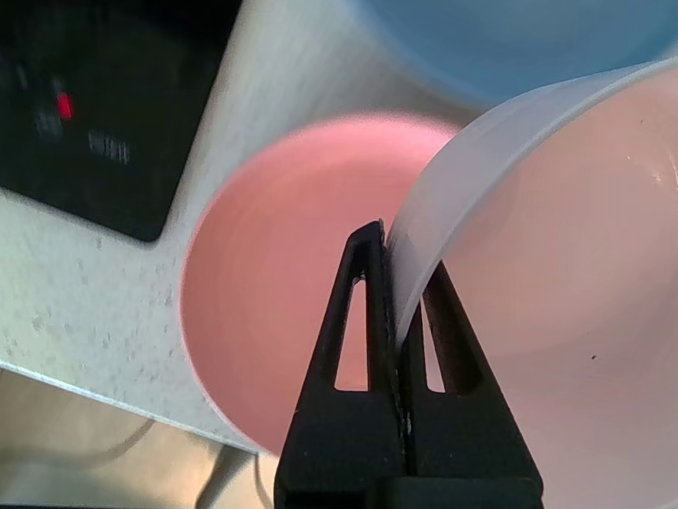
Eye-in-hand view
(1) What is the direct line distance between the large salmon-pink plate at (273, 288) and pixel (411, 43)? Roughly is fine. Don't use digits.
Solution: Fifteen centimetres
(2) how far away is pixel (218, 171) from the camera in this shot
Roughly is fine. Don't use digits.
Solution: Twenty-seven centimetres
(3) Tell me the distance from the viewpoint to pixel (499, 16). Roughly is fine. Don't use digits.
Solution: Twenty-six centimetres
